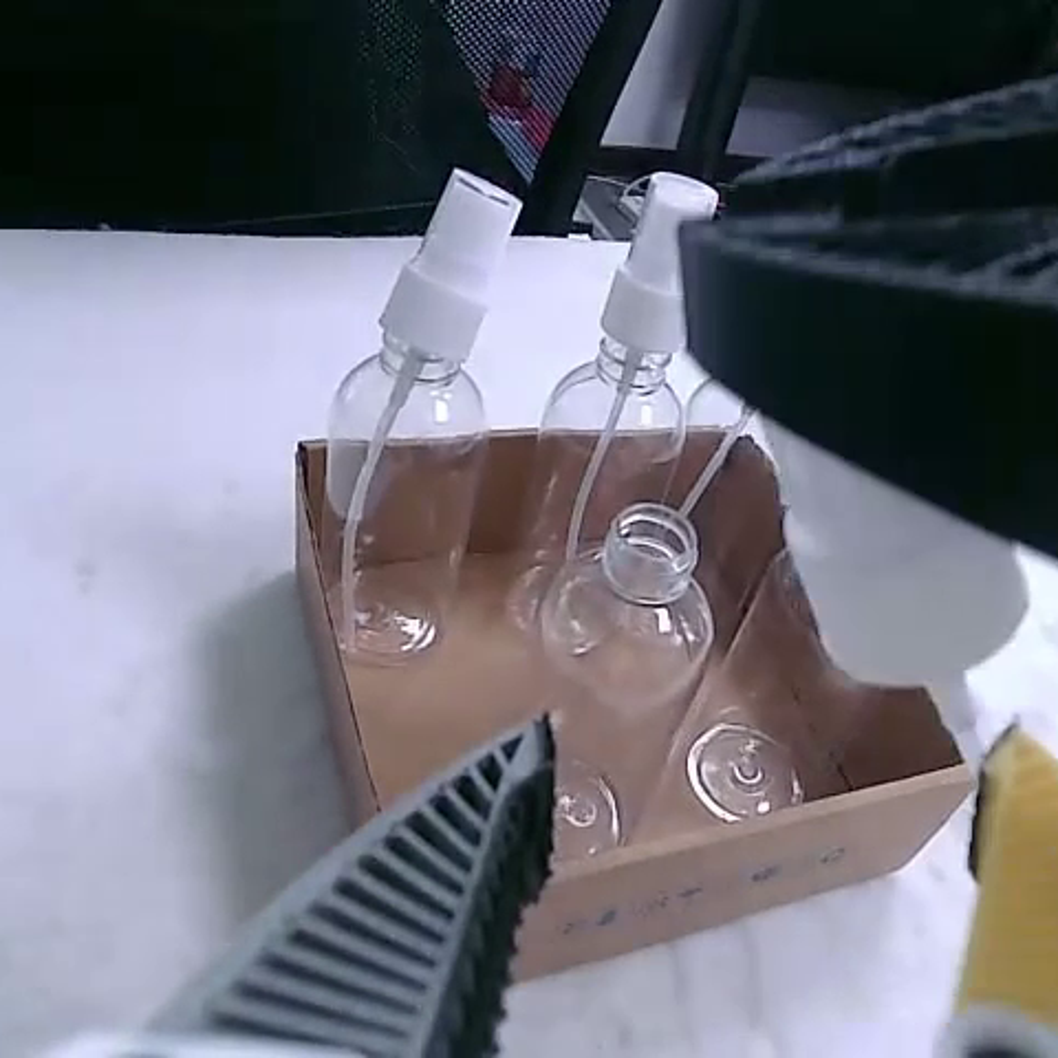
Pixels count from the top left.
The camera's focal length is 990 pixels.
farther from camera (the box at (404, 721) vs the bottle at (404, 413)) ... the box
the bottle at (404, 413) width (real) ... 4 cm
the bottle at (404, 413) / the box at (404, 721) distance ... 10 cm
